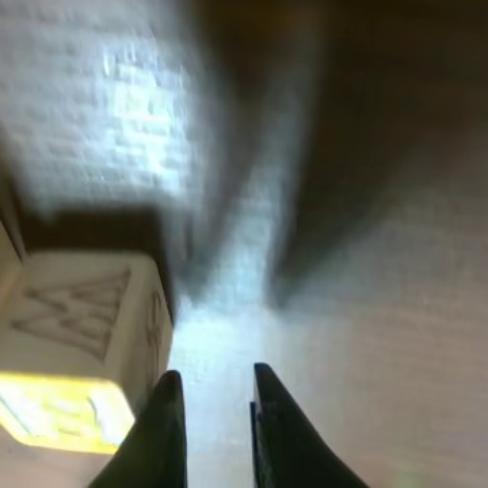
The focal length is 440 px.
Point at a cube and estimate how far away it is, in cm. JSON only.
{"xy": [67, 366], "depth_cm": 7.4}
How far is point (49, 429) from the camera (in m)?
0.086
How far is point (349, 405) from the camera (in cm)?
12.5
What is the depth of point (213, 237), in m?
0.086
